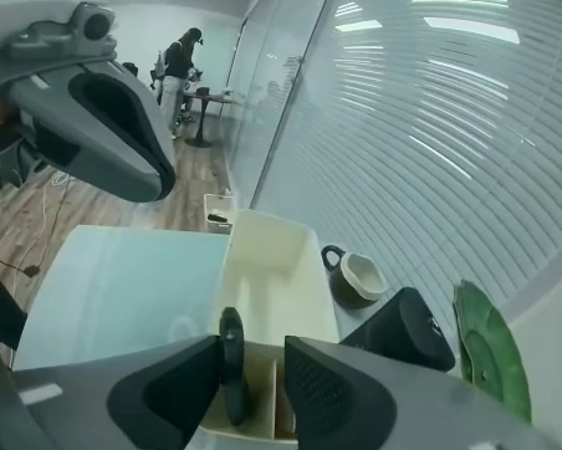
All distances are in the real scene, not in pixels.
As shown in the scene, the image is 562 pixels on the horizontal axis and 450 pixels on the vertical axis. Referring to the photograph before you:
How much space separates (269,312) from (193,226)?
1277 mm

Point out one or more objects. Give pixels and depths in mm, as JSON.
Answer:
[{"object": "cream rectangular plastic container", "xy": [262, 265], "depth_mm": 312}, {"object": "slim black remote control", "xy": [230, 366], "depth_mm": 78}]

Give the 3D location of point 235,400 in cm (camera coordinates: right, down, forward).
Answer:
(-2.1, 9.3, 7.2)

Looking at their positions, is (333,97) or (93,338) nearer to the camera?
(93,338)

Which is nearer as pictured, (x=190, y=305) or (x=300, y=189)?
(x=190, y=305)

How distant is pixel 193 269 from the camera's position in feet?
0.88

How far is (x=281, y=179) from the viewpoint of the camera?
0.95 meters

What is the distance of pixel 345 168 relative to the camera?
0.57 metres

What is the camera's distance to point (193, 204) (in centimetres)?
154.7

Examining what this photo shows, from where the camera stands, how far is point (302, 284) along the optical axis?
266mm

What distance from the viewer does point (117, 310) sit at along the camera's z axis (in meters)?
0.17

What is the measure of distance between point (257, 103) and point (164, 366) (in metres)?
1.68

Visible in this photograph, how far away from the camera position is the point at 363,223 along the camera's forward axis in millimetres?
489

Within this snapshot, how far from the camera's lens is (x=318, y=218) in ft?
2.18

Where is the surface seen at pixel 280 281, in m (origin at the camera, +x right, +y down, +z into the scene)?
(0.000, 0.096, 0.311)

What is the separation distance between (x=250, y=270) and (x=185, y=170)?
2063 millimetres

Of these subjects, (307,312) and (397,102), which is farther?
(397,102)

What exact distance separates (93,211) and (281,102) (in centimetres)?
157.7
